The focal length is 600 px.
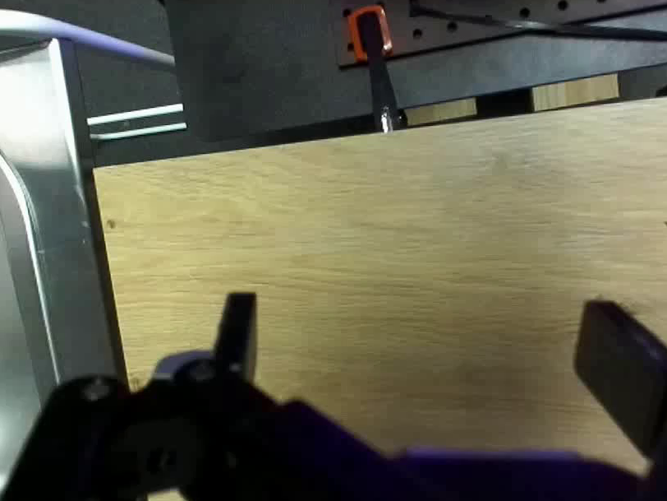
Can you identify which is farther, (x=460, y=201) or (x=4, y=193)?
(x=4, y=193)

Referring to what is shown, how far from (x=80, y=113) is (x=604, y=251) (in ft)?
1.180

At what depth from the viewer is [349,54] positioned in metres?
0.482

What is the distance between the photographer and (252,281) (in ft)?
1.330

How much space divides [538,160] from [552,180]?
14mm

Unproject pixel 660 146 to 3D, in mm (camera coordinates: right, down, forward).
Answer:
(176, -56, 341)

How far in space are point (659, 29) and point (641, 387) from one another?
14.94 inches

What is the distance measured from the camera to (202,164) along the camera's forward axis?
40.1 centimetres

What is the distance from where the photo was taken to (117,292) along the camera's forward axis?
43.1 centimetres

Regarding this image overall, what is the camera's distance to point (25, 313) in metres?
0.452

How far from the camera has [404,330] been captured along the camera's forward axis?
38.8 centimetres

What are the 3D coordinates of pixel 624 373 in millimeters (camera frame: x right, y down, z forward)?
(66, 28, 141)

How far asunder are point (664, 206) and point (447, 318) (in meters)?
0.134

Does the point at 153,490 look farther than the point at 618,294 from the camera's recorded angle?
No

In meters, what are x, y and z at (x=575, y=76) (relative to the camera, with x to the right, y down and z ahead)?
(0.173, -0.124, 0.449)

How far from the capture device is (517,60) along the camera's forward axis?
45.4 cm

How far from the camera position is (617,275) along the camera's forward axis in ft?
1.170

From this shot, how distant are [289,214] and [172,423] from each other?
288 millimetres

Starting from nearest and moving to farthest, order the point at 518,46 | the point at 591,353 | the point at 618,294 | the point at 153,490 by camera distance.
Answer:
1. the point at 153,490
2. the point at 591,353
3. the point at 618,294
4. the point at 518,46

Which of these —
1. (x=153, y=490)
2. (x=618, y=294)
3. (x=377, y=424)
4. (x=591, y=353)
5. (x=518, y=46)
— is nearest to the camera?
(x=153, y=490)

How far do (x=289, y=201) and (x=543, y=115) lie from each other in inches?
6.23

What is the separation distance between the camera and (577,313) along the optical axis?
14.36 inches
